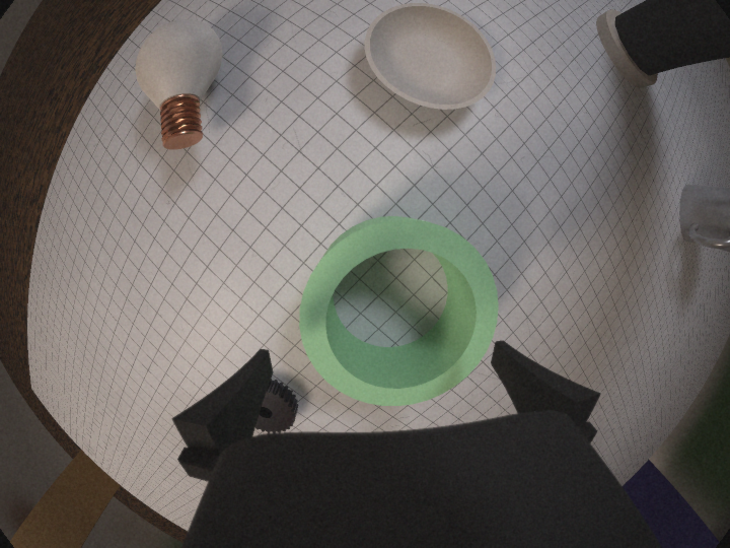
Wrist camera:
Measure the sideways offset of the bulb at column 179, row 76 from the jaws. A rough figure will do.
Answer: Maybe 11 centimetres left.
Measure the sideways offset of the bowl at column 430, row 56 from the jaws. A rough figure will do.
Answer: Maybe 4 centimetres right.
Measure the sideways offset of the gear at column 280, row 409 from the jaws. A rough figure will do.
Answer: Maybe 7 centimetres left.
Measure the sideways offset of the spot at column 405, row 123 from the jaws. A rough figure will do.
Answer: Maybe 2 centimetres right.
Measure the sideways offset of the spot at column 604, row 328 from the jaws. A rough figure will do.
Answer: Maybe 23 centimetres right.
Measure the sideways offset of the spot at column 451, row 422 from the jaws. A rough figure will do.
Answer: Maybe 7 centimetres right.
